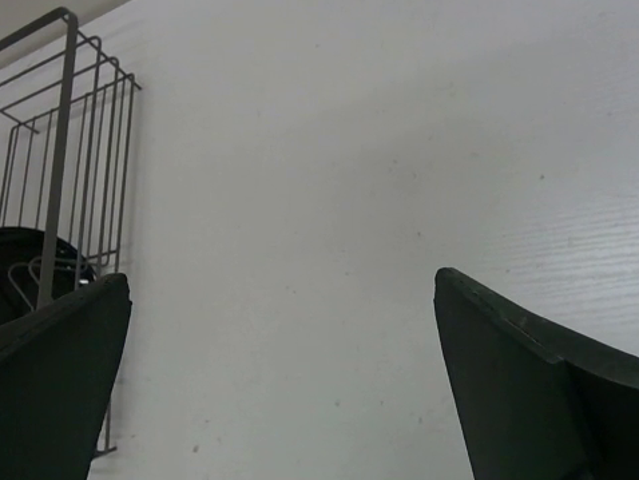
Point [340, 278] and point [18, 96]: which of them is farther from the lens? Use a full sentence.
For point [340, 278] versus point [18, 96], the deeper object is point [18, 96].
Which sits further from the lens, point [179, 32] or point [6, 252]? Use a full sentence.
Between point [6, 252] and point [179, 32], the one lying at greater depth is point [179, 32].
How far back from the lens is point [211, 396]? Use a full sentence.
Point [211, 396] appears at a camera distance of 41.8 centimeters.
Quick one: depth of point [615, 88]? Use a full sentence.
Relative to the camera, point [615, 88] sits at a depth of 32.8 centimeters.
